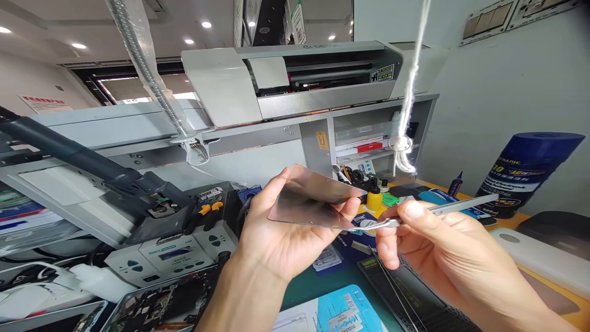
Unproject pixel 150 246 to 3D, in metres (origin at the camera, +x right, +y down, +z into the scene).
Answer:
(-0.249, 0.187, 0.258)

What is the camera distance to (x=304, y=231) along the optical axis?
0.160 metres

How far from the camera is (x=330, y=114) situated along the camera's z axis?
1.034 ft

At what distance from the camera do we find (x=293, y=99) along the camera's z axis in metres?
0.278

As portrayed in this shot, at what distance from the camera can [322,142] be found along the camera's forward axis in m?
0.383

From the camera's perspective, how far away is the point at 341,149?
390 mm

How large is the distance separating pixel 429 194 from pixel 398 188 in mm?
77

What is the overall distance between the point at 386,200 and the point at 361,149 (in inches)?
8.61

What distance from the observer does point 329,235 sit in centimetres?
15.3

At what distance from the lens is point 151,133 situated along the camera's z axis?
0.859 ft

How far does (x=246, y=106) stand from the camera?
0.836 feet

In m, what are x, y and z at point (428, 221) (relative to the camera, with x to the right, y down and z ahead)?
(0.099, 0.054, 0.108)

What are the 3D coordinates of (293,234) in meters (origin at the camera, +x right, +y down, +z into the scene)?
(0.000, 0.095, 0.154)

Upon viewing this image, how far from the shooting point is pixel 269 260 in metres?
0.122
